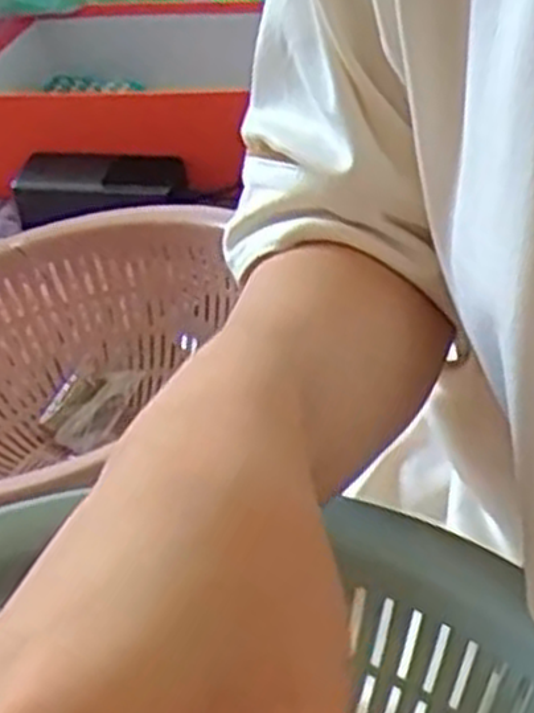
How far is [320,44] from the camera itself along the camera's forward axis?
0.972ft

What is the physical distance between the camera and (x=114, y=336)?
2.250ft

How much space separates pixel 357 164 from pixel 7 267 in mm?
406

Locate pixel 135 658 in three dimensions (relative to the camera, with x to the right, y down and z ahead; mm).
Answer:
(-17, 40, 139)

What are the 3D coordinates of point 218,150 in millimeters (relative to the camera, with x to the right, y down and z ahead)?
(-37, -162, 773)

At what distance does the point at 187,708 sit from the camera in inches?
5.48

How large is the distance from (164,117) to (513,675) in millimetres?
576

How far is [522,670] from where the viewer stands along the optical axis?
304mm

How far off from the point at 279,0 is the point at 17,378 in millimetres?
424

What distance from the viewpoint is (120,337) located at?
686 millimetres

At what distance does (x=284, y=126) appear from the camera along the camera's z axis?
1.063ft

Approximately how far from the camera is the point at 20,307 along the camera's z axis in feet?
2.207

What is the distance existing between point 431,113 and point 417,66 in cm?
1.4

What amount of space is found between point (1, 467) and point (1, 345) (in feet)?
0.281

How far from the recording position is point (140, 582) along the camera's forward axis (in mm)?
148

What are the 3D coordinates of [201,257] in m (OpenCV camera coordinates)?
(-0.044, -0.068, 0.675)

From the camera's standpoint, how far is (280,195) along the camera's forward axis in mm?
328
